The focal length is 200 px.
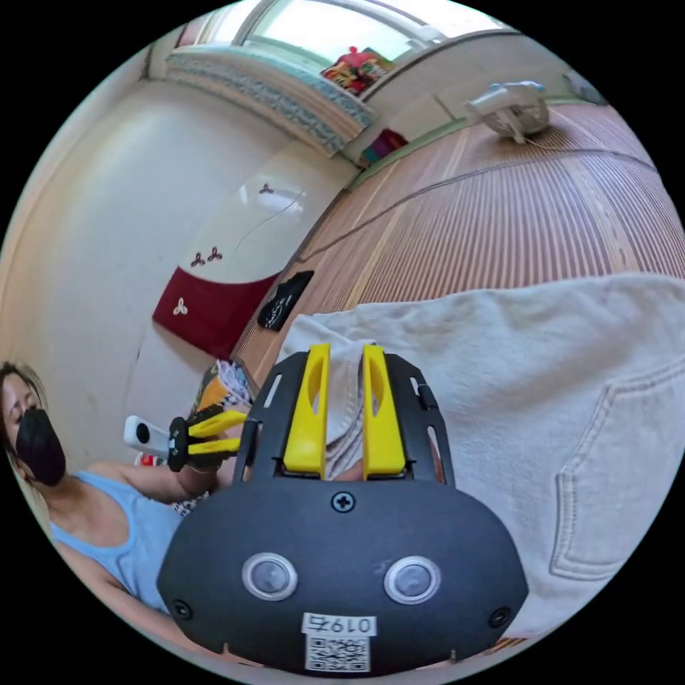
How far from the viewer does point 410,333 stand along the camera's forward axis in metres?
0.338

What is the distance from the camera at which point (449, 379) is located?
0.240m

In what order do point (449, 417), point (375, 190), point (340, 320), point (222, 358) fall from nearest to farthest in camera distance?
point (449, 417) < point (340, 320) < point (375, 190) < point (222, 358)

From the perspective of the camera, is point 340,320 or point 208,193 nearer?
point 340,320

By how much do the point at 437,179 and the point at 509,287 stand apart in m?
0.639

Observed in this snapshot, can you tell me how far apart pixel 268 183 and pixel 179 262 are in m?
1.109

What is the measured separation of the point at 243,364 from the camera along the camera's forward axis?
1.306 meters

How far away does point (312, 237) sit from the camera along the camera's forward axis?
1669 millimetres

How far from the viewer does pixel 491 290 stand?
23.1 centimetres

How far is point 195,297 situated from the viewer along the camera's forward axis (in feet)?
4.340

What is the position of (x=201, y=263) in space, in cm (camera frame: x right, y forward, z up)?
(-118.4, 131.5, 68.0)

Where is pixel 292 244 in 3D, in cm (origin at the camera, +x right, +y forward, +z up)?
(-48.0, 162.1, 91.0)

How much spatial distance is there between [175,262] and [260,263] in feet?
2.516

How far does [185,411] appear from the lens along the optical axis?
56.78 inches

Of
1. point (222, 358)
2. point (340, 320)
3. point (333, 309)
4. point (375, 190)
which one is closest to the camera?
point (340, 320)

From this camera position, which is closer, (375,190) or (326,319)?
(326,319)

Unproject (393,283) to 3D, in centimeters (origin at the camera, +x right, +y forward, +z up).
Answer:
(11.7, 47.4, 15.6)

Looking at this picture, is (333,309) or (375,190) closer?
(333,309)

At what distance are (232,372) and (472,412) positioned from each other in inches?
50.18

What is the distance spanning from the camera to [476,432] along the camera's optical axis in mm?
187

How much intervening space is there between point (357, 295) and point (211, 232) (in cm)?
161.0

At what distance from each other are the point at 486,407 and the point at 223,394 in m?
1.123

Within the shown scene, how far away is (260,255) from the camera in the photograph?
4.967ft
